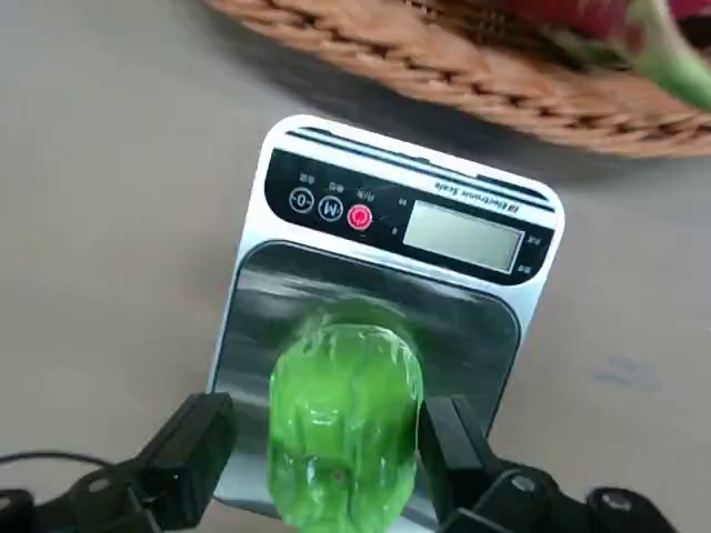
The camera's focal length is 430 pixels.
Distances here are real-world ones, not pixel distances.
### Measure the spot at pixel x=119, y=423 to the spot at pixel x=452, y=390, straight line.
19.2 cm

### Measure the spot at pixel x=231, y=484 to the spot at pixel x=533, y=481, straight line.
18.3 cm

### Measure the spot at pixel x=667, y=280 to the spot at pixel x=244, y=190, straight line.
22.7 cm

